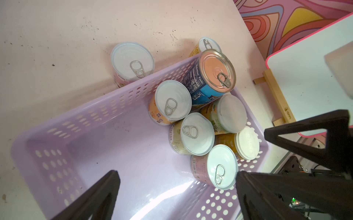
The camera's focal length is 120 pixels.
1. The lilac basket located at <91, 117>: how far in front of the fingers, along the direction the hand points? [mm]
The lilac basket located at <91, 117> is 94 mm ahead.
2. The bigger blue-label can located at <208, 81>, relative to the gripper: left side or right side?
Right!
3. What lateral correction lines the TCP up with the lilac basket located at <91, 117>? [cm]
For the lilac basket located at <91, 117>: 12.6 cm to the left.
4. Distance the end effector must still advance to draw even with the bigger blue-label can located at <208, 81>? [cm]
Estimated 14.6 cm.
